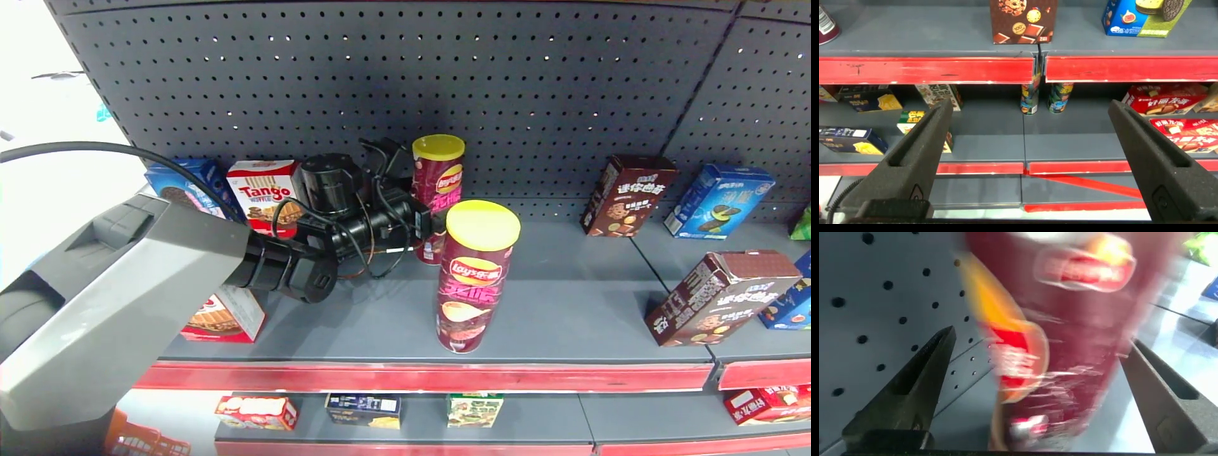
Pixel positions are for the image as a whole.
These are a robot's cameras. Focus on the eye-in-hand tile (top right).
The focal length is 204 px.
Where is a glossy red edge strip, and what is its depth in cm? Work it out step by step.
Position in the image: (925, 71)
Edge pixels: (926, 57), (926, 84)
Size in the image = 84 − 57 = 27 px
Physical size ≈ 4.4 cm
Distance = focal length × physical size ÷ size in the image = 204 × 4.4 ÷ 27 = 33.2 cm
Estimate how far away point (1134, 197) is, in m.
0.915
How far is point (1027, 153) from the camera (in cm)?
61.8
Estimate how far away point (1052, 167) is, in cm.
61.8
